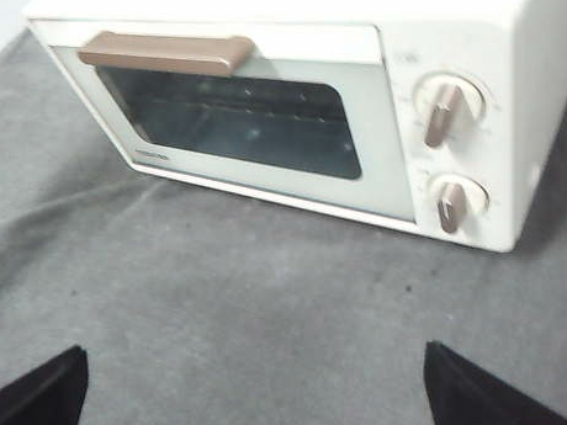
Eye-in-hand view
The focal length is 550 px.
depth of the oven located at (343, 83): 32.9 centimetres
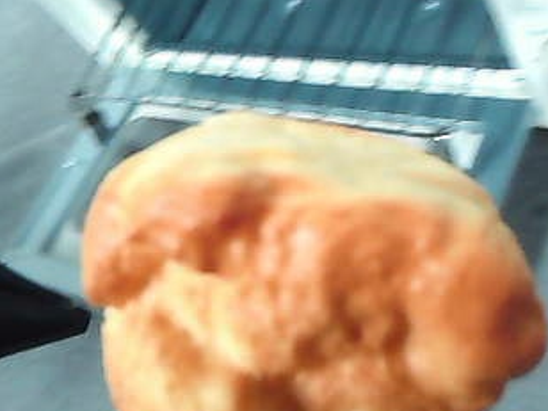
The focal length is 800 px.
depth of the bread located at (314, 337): 7.8 centimetres
